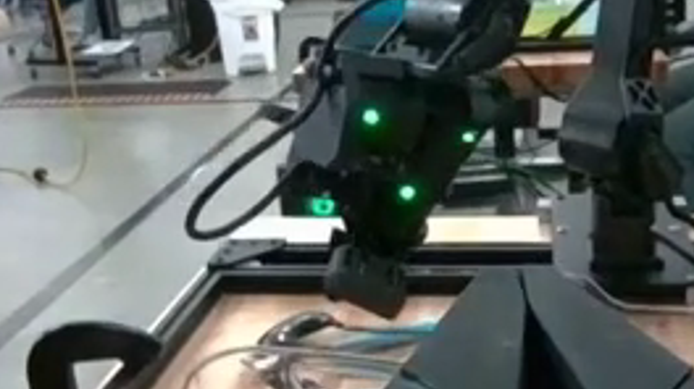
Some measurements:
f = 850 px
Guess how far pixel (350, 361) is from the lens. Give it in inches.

about 25.9 in

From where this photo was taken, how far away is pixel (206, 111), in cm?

about 482.2 cm

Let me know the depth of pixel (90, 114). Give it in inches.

about 194.9 in

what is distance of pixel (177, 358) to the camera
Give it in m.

about 0.699 m

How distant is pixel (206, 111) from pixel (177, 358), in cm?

about 421.3 cm

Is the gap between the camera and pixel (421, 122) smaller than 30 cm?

nope

